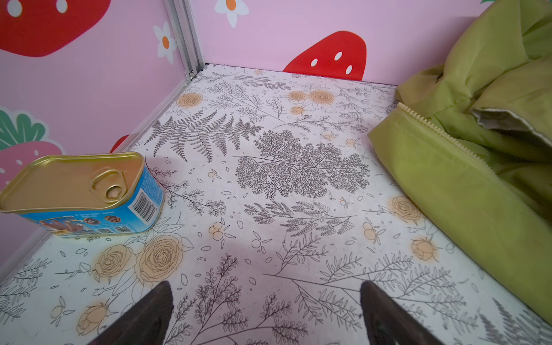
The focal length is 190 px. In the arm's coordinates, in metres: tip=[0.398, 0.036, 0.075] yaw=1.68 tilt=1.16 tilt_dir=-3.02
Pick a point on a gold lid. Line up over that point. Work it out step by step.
Gold lid: pixel (62, 182)
Where the gripper would land: (269, 313)
Gap right in the picture: about -0.168 m
Gap up in the picture: about 0.081 m
Picture right, in the arm's axes = (cos(yaw), sin(yaw)) = (cos(1.68), sin(1.68)) = (-0.109, 0.994)
Picture up, in the arm's axes = (-sin(yaw), cos(yaw)) = (-0.994, -0.109)
Move = gap right * picture right + gap up * picture up = -0.168 * (-0.109, 0.994) + 0.081 * (-0.994, -0.109) = (-0.062, -0.176) m
New position = tip + move = (0.398, 0.036) + (-0.062, -0.176) = (0.336, -0.140) m
Length of the move = sqrt((-0.062)^2 + (-0.176)^2) = 0.187 m
Lined up already (within 0.02 m)? 0.187 >= 0.02, so no
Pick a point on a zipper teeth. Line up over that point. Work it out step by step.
Zipper teeth: pixel (403, 107)
Where the gripper would land: (269, 313)
Gap right in the picture: about 0.137 m
Gap up in the picture: about 0.153 m
Picture right, in the arm's axes = (cos(yaw), sin(yaw)) = (cos(1.68), sin(1.68)) = (-0.109, 0.994)
Picture up, in the arm's axes = (-sin(yaw), cos(yaw)) = (-0.994, -0.109)
Move = gap right * picture right + gap up * picture up = 0.137 * (-0.109, 0.994) + 0.153 * (-0.994, -0.109) = (-0.167, 0.120) m
New position = tip + move = (0.398, 0.036) + (-0.167, 0.120) = (0.231, 0.156) m
Length of the move = sqrt((-0.167)^2 + 0.120^2) = 0.206 m
Lined up already (within 0.02 m)? 0.206 >= 0.02, so no
